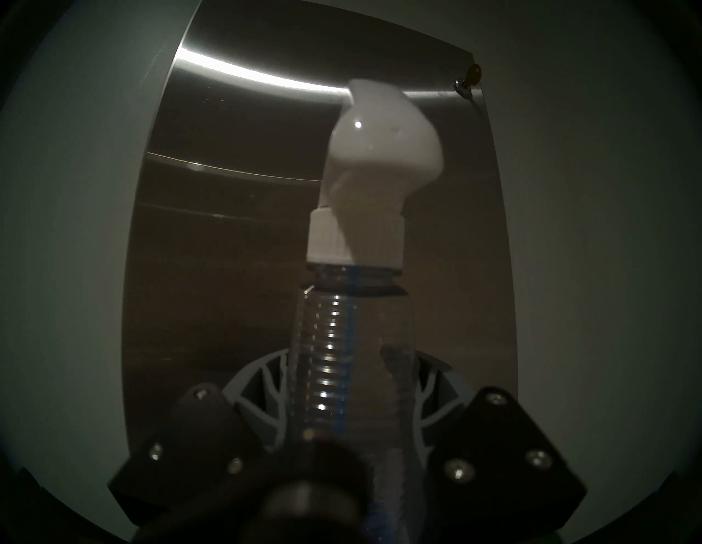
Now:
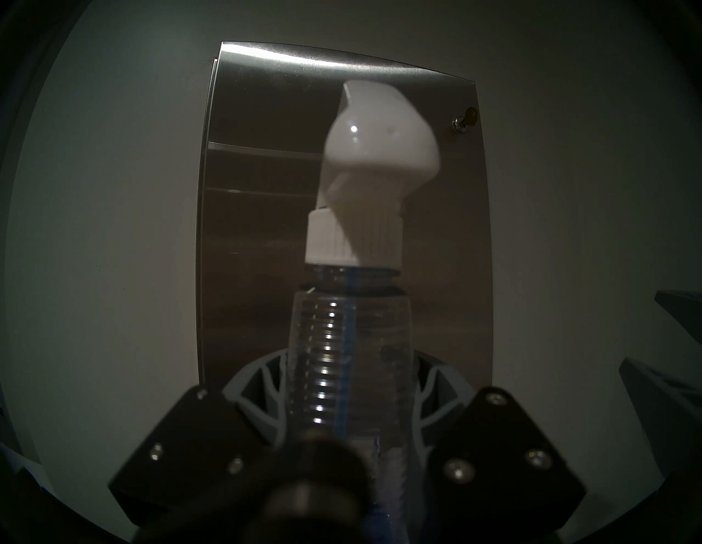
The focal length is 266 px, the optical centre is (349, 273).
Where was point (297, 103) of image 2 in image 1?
[279, 43]
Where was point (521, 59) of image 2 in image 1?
[513, 54]
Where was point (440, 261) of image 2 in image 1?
[450, 228]
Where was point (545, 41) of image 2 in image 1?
[534, 41]
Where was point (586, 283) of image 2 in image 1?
[597, 279]
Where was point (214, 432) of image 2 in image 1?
on the gripper
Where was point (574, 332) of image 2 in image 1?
[589, 333]
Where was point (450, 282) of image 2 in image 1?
[464, 255]
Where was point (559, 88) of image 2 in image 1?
[551, 84]
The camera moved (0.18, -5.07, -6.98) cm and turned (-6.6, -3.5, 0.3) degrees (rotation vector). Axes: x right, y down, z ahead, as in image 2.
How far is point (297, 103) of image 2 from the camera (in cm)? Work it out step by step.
In image 1: (279, 43)
Lens distortion: too large to triangulate
Depth ≈ 24.8 cm
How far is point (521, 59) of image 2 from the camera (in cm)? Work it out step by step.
In image 1: (513, 54)
Lens distortion: too large to triangulate
Depth ≈ 40.0 cm
